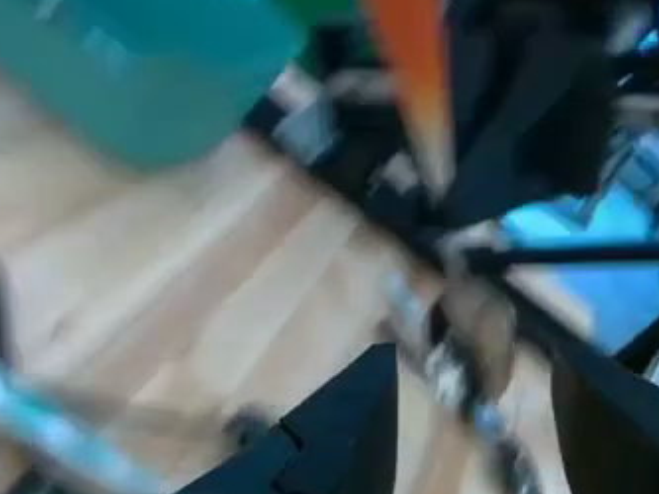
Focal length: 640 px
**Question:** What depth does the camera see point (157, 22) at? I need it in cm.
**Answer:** 62.2 cm

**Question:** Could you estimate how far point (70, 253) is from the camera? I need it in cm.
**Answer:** 43.0 cm

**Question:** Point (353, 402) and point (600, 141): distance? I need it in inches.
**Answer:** 6.7 in

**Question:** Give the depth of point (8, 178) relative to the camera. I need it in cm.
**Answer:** 44.9 cm

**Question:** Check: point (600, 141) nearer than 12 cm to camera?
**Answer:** No

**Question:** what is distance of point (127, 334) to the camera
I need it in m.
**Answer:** 0.408 m

